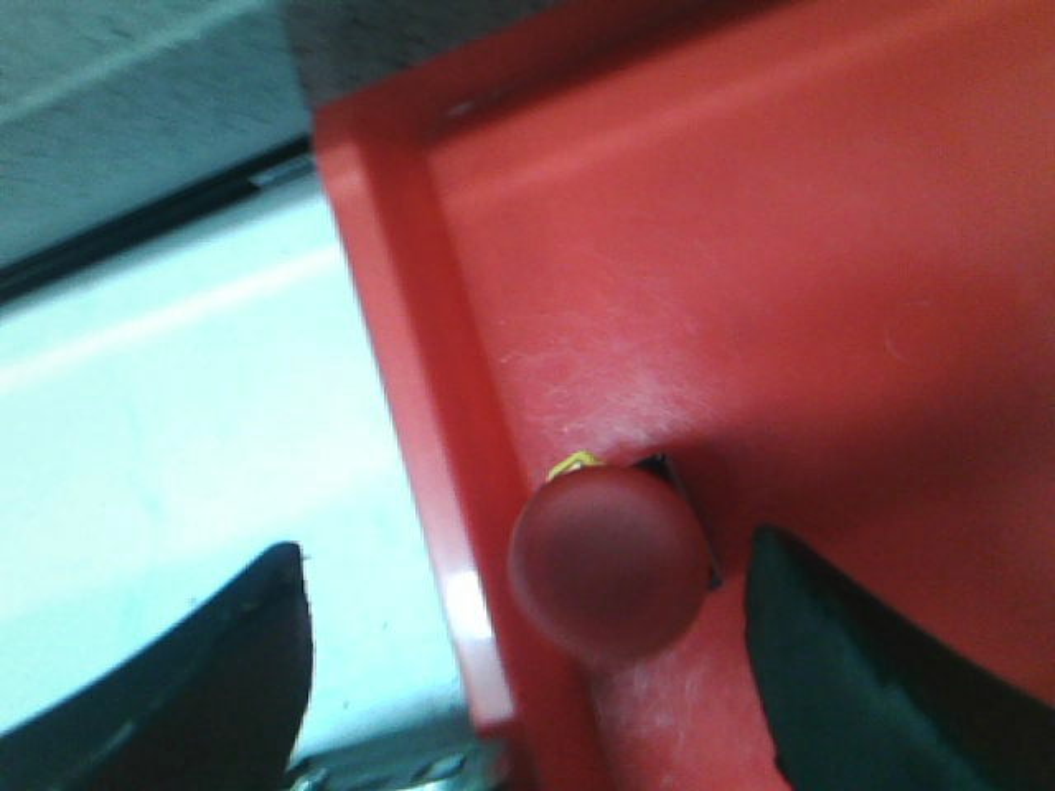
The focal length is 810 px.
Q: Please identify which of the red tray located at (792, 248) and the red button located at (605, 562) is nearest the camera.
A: The red button
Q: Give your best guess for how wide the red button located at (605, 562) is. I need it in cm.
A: 3.7 cm
